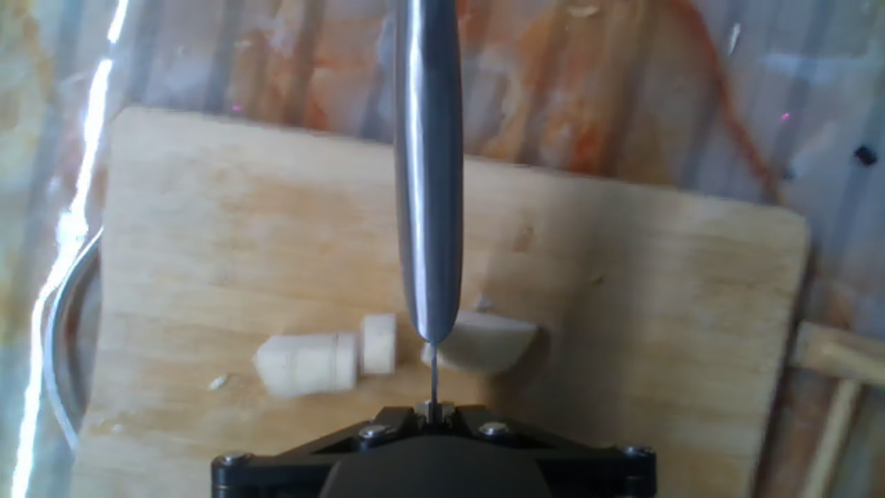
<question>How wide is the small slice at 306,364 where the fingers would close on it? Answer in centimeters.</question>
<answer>Roughly 2.5 cm.</answer>
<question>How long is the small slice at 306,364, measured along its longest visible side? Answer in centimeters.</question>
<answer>Roughly 4.4 cm.</answer>
